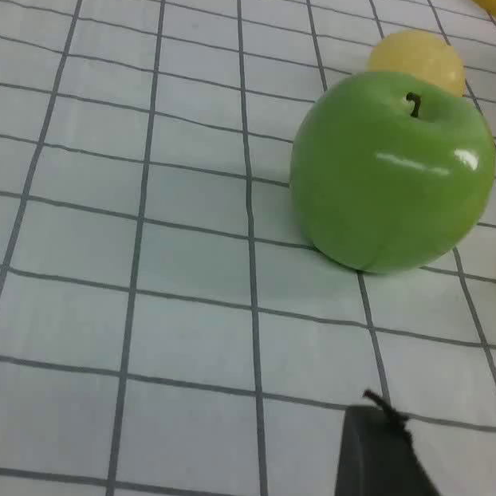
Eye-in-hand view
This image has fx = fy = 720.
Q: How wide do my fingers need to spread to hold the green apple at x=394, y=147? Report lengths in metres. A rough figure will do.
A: Looks like 0.08 metres.
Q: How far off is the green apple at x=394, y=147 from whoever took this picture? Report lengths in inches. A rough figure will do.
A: I'd say 10 inches.
